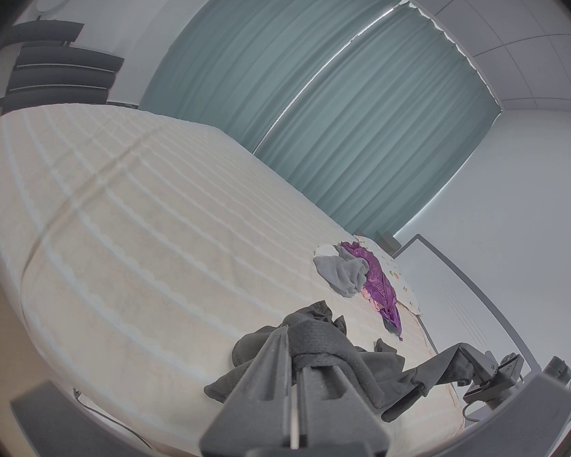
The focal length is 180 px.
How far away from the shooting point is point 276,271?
1.367 ft

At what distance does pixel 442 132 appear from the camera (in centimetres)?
127.7

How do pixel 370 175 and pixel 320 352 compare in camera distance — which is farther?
pixel 370 175

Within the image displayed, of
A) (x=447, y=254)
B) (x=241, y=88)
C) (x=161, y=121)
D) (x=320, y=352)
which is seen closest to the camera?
(x=320, y=352)

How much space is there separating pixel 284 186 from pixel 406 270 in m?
1.214

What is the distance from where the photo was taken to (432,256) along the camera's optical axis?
112.7cm

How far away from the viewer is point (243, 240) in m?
0.425

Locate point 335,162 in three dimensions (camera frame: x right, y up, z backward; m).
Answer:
(0.466, 0.627, -1.573)

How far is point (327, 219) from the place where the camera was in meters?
1.292

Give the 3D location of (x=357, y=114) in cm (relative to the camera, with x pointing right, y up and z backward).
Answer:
(63.0, 103.9, -137.5)

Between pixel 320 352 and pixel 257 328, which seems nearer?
pixel 320 352

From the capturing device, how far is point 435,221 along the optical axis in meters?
1.336

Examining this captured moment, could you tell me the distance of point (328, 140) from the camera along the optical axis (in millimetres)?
1506

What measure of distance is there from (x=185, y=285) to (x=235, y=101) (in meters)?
1.806

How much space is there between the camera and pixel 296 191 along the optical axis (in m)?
1.338

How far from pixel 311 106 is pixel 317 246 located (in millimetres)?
1362

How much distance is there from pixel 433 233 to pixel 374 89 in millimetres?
1412

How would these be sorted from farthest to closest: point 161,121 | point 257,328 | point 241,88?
point 241,88 → point 161,121 → point 257,328

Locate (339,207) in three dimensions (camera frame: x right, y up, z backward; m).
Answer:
(0.540, 0.220, -1.741)

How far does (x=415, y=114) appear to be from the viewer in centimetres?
127.1

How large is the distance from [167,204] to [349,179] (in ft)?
5.257

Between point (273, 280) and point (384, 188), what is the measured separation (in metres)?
1.676

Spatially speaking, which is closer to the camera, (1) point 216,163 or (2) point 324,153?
(1) point 216,163
